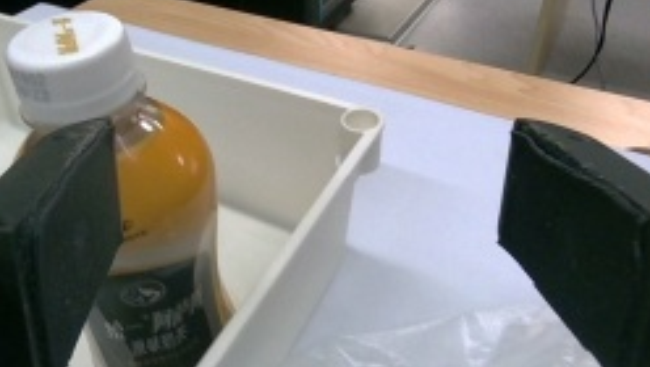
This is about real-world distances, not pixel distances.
**Question:** Distance between the point at (61, 208) and the point at (522, 336) please
**Answer:** 22.0 cm

**Question:** How far does the point at (61, 208) lie from the point of view of this shot?
**Answer:** 7.2 cm

**Question:** From the camera, how far is the point at (14, 190)?
**Answer:** 7.1 cm

**Question:** Looking at this photo, what's the depth of the point at (127, 116)?
**Answer:** 14.0 cm

